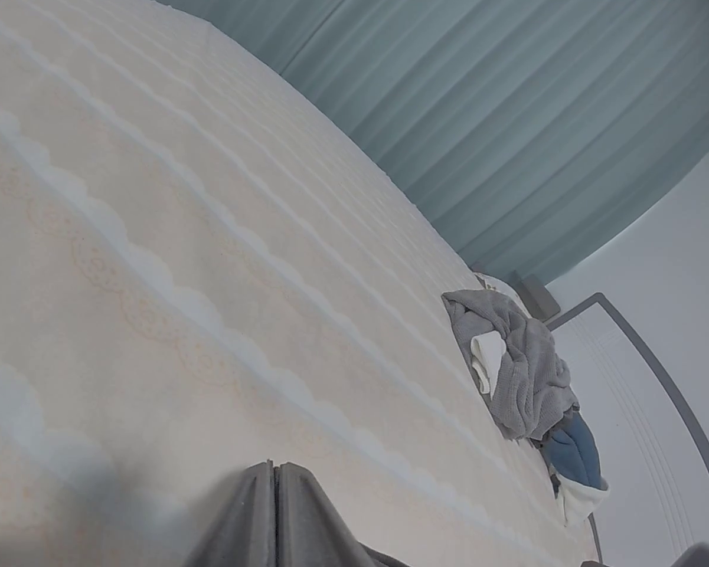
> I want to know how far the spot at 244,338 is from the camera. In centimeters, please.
13.1 cm.
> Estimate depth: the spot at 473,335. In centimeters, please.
42.8 cm.
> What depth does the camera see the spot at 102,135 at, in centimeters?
13.0 cm.
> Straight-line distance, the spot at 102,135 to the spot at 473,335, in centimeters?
45.8 cm.
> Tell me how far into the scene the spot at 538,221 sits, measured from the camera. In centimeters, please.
149.1 cm.
